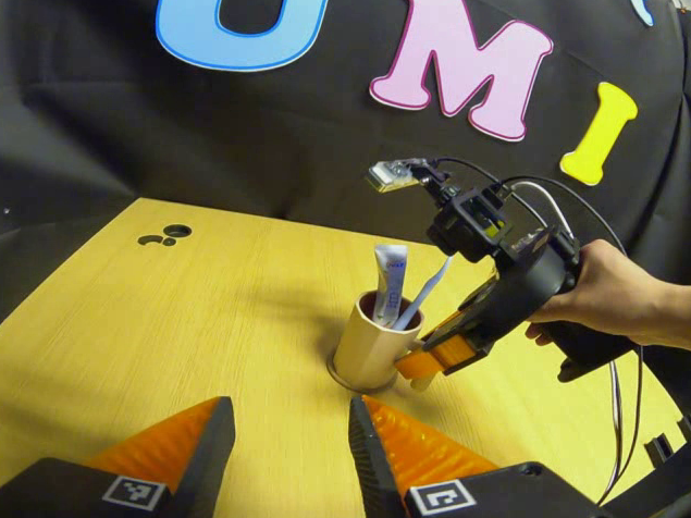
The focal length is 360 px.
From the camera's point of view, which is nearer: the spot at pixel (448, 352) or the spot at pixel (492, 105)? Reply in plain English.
Going with the spot at pixel (448, 352).
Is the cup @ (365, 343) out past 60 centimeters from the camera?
no
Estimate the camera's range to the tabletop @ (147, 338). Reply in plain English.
About 34.7 centimeters.
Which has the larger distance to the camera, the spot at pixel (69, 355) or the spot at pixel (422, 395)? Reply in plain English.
The spot at pixel (422, 395) is deeper.
